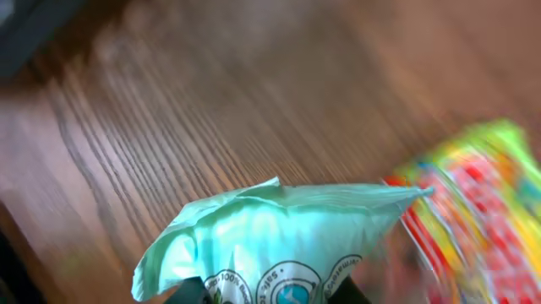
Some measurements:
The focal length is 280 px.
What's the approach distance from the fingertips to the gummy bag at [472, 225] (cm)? 7.4 cm.
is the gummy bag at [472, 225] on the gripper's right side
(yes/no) Yes.
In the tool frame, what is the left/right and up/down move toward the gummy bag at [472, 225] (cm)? Right by 13.6 cm and down by 5.3 cm.
